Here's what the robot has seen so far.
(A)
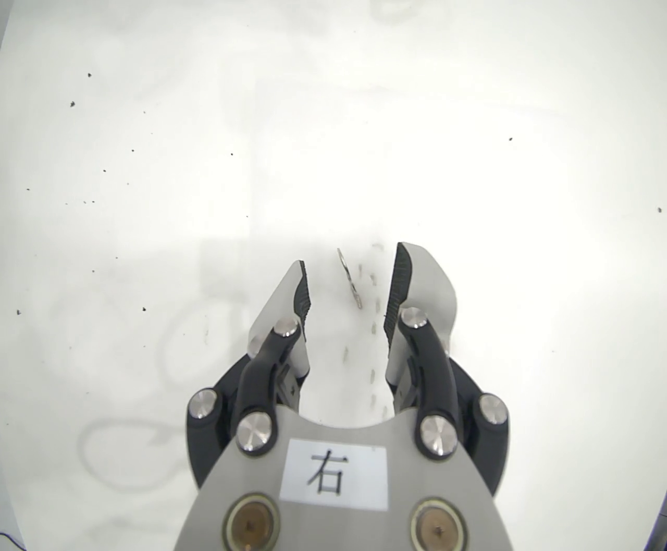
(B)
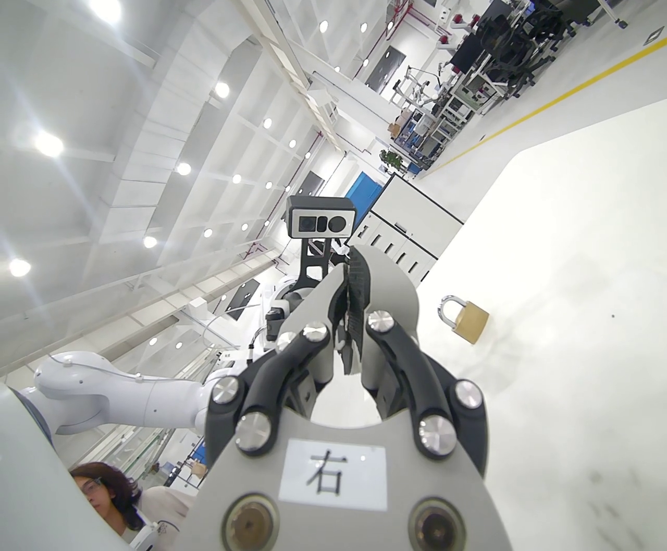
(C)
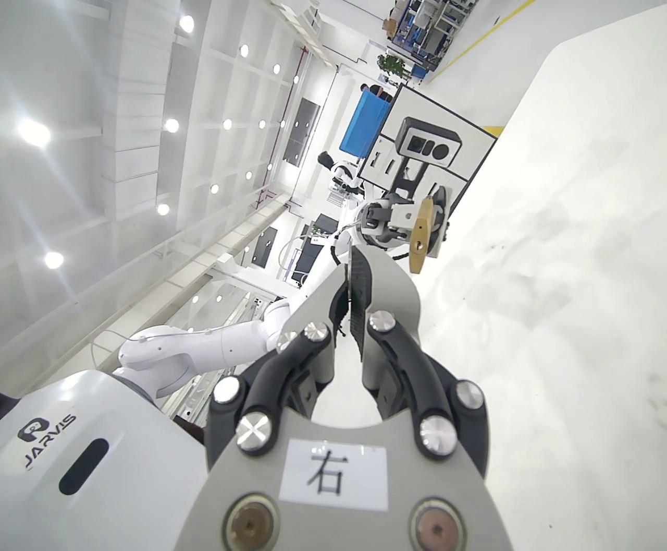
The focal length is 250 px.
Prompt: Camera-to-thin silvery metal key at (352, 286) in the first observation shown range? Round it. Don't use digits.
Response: Fifteen centimetres

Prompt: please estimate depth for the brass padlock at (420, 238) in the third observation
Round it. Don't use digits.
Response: Nineteen centimetres

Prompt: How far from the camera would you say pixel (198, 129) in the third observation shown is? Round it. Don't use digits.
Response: Three hundred seventy-seven centimetres

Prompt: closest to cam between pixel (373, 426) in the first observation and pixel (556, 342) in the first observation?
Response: Pixel (373, 426) in the first observation

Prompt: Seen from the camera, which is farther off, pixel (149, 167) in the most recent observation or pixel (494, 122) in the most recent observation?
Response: Pixel (149, 167) in the most recent observation

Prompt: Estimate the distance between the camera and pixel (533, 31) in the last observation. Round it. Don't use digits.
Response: One hundred ninety-one centimetres

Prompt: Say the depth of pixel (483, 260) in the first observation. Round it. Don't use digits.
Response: Fifteen centimetres

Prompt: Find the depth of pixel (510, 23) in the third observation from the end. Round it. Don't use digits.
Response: Fifteen centimetres

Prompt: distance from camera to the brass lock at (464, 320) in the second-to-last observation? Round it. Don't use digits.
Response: Thirty-one centimetres

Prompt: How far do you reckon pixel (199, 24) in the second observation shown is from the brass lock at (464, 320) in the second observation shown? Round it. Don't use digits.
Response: Four hundred centimetres

